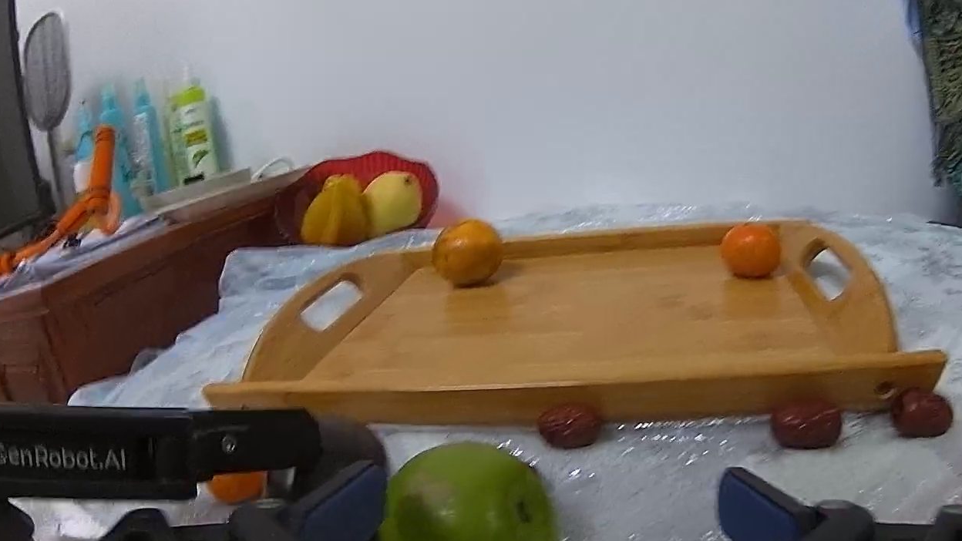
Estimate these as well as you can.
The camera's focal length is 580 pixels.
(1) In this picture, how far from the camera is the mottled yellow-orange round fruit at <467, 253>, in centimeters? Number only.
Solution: 42.0
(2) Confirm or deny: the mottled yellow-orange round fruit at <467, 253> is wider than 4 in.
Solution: no
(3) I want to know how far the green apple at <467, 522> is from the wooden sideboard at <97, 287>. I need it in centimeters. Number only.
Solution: 51.0
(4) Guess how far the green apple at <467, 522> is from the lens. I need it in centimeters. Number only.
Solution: 16.2
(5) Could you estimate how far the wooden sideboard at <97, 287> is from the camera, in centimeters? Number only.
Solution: 43.1
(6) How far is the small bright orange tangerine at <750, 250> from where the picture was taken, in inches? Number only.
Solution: 14.6
